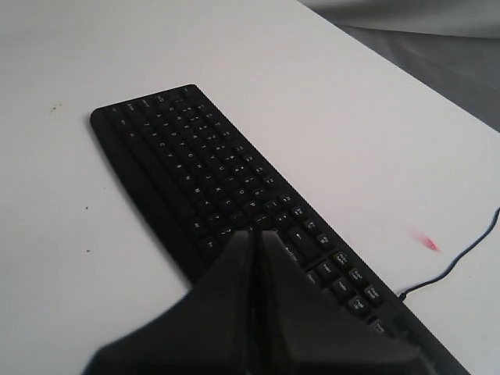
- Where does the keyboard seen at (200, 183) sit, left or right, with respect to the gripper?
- Looks like left.
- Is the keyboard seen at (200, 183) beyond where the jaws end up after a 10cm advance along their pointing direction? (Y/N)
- Y
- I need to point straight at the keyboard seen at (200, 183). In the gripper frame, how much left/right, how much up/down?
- Shift 4.9cm left and 7.5cm down.
